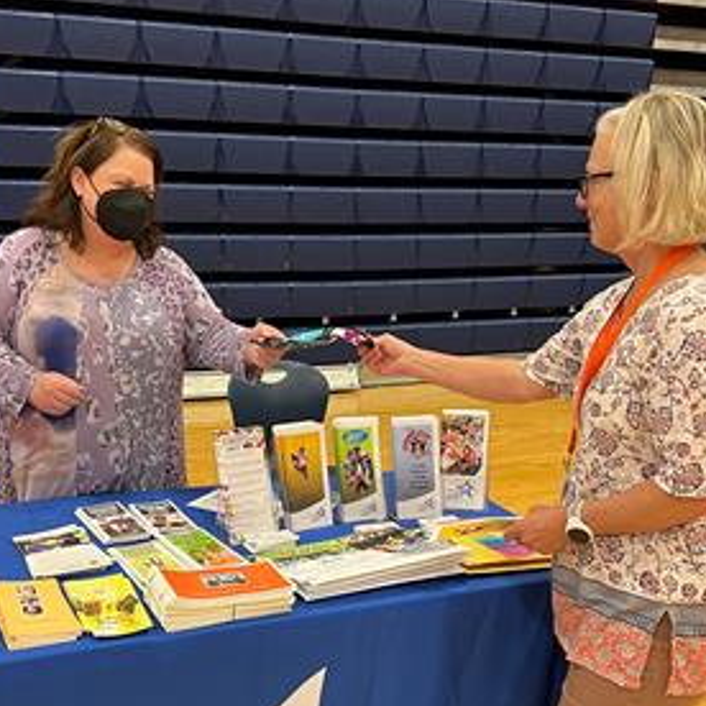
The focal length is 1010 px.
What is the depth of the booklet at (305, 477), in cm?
204.7
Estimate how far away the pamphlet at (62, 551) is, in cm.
185.1
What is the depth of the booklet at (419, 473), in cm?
216.4
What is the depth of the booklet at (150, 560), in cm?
183.4
